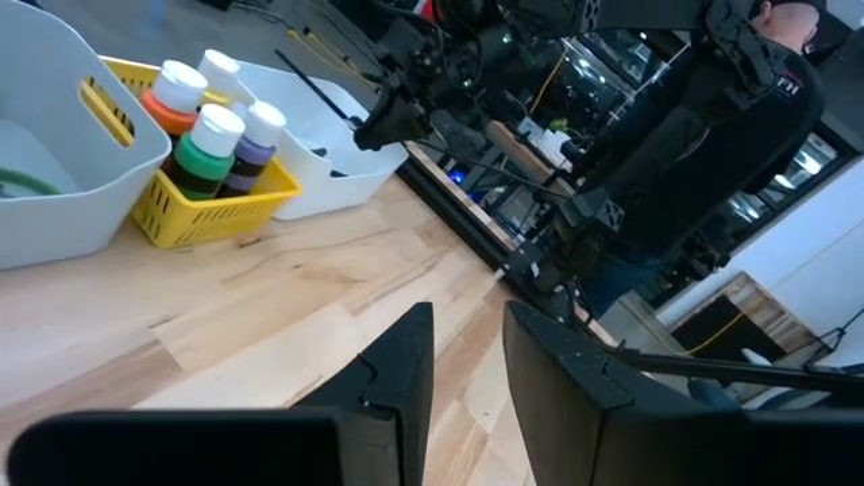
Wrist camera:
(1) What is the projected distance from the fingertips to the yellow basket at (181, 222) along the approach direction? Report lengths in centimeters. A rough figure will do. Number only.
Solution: 17
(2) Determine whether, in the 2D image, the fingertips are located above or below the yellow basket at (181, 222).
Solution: below
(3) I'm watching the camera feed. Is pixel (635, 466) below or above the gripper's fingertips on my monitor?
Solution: below
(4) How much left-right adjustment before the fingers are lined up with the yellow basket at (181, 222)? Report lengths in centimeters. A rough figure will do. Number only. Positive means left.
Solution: 17
